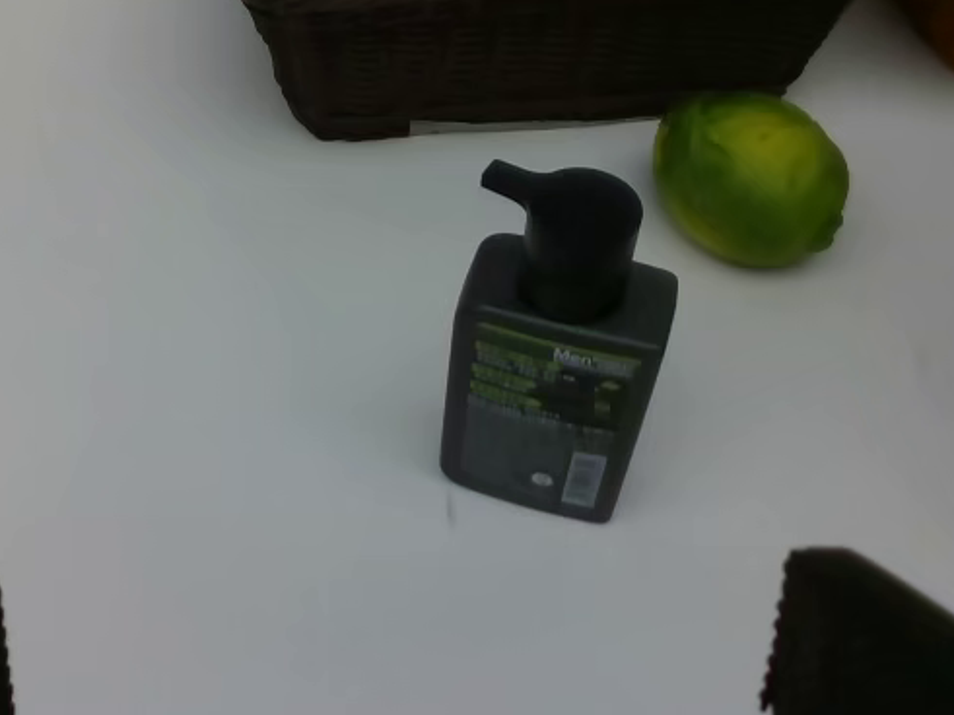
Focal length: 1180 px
Query: I need the approach-axis distance from the fingertips to the dark bottle. In centimetres, please. Roughly is fine. Say it as you would aloud.
Result: Twenty-one centimetres.
Query: For the next grasp on the dark bottle, shift left or shift right?
Result: Right.
